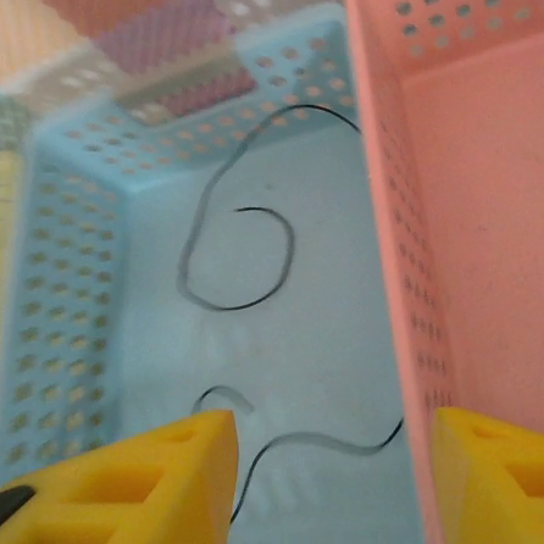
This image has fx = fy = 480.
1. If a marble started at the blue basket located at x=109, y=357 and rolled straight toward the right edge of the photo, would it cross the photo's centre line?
Yes.
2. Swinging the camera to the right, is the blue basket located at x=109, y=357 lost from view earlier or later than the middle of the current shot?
Earlier.
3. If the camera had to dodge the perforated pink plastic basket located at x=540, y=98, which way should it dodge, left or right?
Left.
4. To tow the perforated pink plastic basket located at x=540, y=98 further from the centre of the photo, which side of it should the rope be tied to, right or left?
Right.
